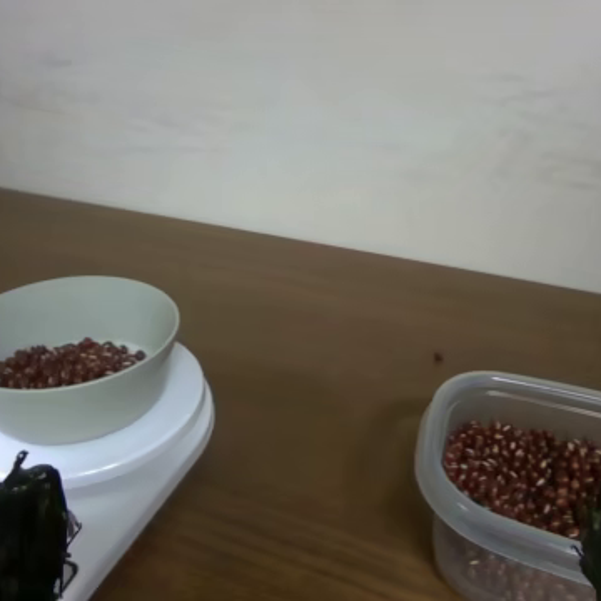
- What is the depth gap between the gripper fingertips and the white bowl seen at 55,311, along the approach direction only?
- About 238 millimeters, forward only.
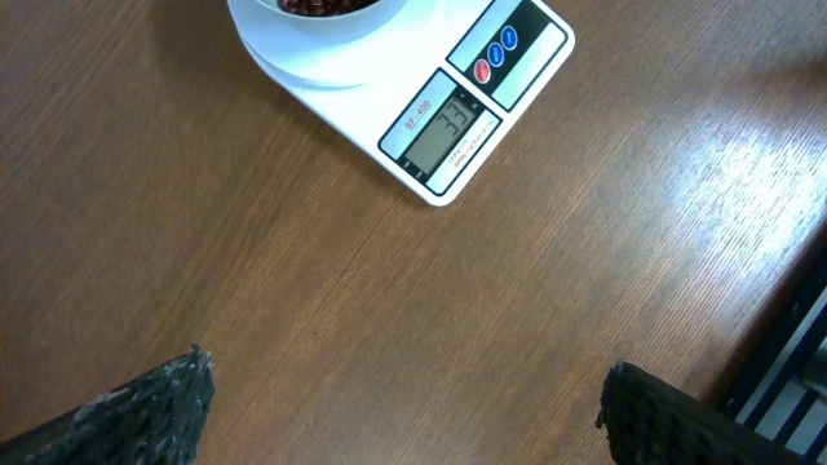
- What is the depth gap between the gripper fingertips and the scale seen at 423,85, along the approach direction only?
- About 222 millimeters, forward only.
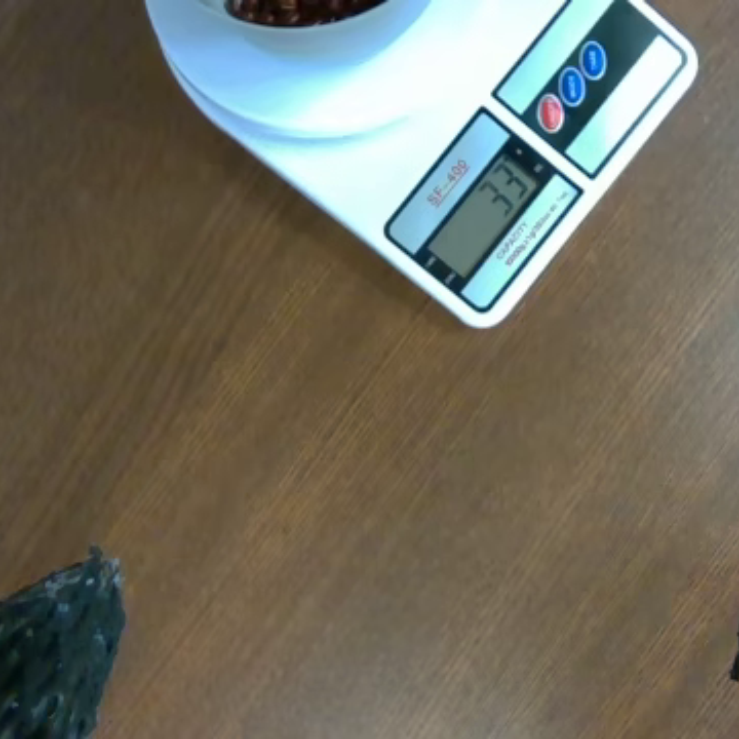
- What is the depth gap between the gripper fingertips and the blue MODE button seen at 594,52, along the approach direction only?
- About 240 millimeters, forward only.
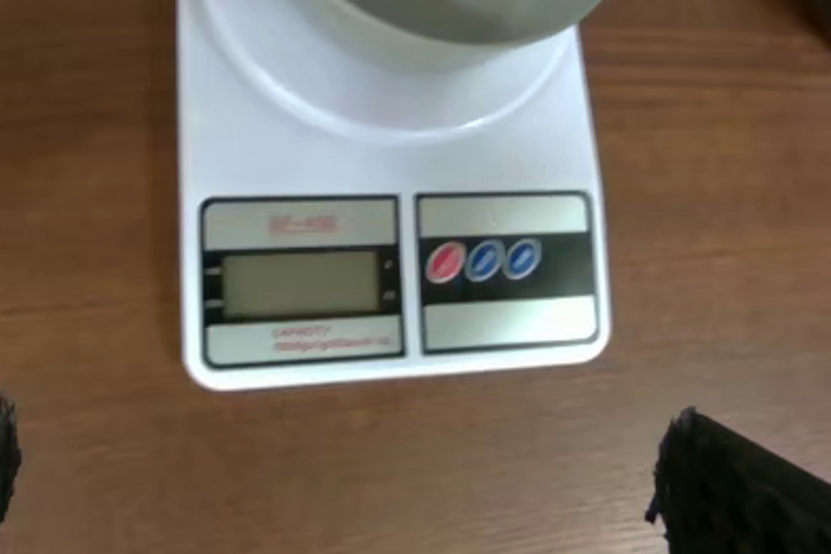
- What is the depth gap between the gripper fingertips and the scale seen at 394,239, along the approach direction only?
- About 139 millimeters, forward only.
